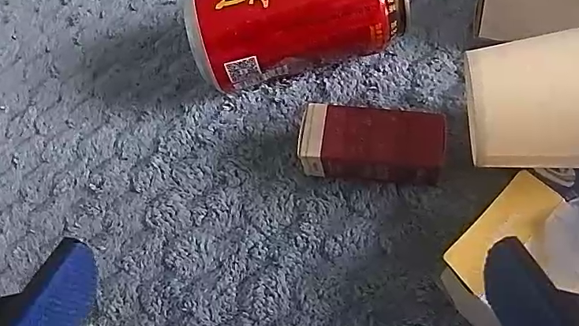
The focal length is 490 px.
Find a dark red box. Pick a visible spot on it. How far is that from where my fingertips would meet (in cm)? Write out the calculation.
Where the fingertips would meet: at (290, 244), depth ≈ 13.1 cm
Dark red box: at (372, 144), depth ≈ 22.5 cm
Forward = object depth − fingertip depth = 22.5 − 13.1 = 9.4 cm
Right of the fingertips ≈ 3.8 cm
Down from the fingertips ≈ -2.2 cm
Distance = √(forward² + right² + down²) = √(9.4² + 3.8² + (-2.2)²) = 10.4 cm
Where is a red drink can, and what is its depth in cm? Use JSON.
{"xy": [297, 15], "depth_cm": 23.5}
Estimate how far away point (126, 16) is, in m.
0.33
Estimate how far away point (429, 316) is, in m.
0.21
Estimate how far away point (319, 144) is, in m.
0.23
